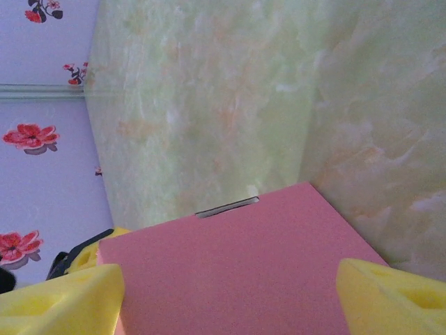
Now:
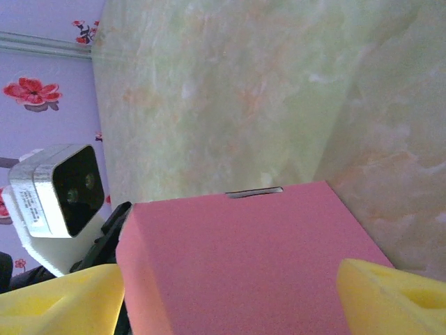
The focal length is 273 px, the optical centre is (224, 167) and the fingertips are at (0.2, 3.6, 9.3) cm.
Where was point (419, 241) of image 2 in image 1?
[399, 232]
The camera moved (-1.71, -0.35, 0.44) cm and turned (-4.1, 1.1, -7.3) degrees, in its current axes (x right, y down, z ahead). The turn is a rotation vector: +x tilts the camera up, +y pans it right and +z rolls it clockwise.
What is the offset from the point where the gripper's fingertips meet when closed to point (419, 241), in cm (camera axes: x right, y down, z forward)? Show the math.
Same point in image 1: (399, 232)
Lens distortion: small
With the camera's turn undone = (399, 232) rotated by (4.1, -1.1, 7.3) degrees = (381, 232)
Disparity in x = 381 - 419 = -38 px
Pixels from centre = 381 - 224 = 157 px
Depth = (focal length · move right - pixels from centre · move ahead) / disparity = (273 · (-1.71) - 157 · 0.44) / (-38) = (-466.83 - 69.08) / (-38) = -535.91 / (-38) = 14.1 cm
Right of the camera = (x - centre x) · depth / focal length = (419 - 224) · 14.1 / 273 = 10.1 cm
Down from the camera = (y - centre y) · depth / focal length = (241 - 167) · 14.1 / 273 = 3.8 cm
From the fingertips = (right, down, depth) - fingertips = (10.1, 3.8, 14.1) - (0.2, 3.6, 9.3) = (9.9, 0.2, 4.8) cm
Would the fingertips close on that exact spot? no
